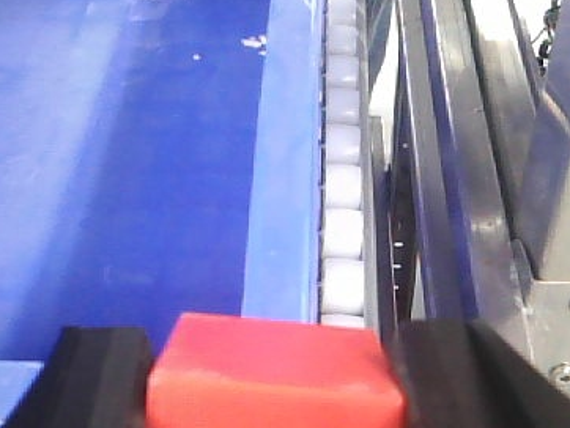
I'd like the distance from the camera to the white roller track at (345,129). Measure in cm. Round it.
I'd say 51 centimeters.
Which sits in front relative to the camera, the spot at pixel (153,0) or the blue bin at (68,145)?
The blue bin at (68,145) is in front.
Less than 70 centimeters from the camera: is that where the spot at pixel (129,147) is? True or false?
true
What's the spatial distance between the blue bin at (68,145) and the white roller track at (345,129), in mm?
I'd say 178 millimeters.
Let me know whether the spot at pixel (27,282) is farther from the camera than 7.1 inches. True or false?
true
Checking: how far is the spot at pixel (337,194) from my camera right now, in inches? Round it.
Somewhere near 18 inches.
